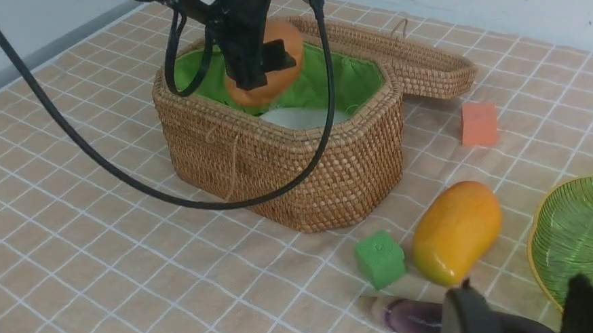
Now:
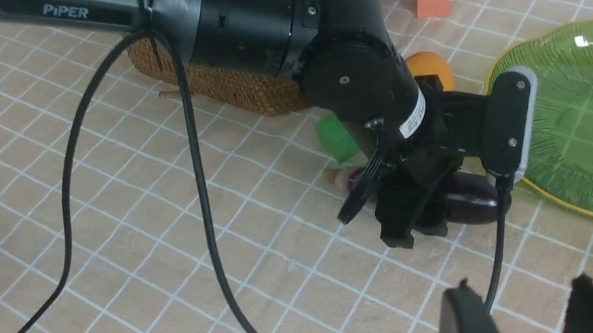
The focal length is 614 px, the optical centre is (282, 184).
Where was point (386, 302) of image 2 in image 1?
out of view
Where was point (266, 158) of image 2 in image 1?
[300, 278]
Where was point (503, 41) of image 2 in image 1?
[551, 175]
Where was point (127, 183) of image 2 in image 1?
[155, 293]
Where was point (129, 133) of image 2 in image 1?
[163, 241]
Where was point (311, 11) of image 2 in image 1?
moved
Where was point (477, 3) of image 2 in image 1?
[524, 134]
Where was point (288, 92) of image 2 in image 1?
[326, 211]
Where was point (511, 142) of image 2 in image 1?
moved
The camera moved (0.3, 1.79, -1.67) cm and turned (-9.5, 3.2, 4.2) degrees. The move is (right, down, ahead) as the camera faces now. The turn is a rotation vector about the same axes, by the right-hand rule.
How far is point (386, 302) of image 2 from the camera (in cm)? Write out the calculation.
Match in image 1: out of view, so can't triangulate
Estimated depth: about 50.7 cm
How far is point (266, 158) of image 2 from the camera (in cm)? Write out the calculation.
Match in image 1: (300, 278)
Lens distortion: small
Corrected for the turn = (300, 278) rotated by (9.5, -3.2, -4.2) degrees = (269, 175)
Shift in y = 175 - 158 = 17 px
Pixels from centre = 175 - 184 = -9 px
Depth = (focal length * move down - pixels from centre * move ahead) / shift = (614 * 1.79 - (-9) * (-1.67)) / 17 = (1099.06 - 15.03) / 17 = 1084.03 / 17 = 63.8 cm
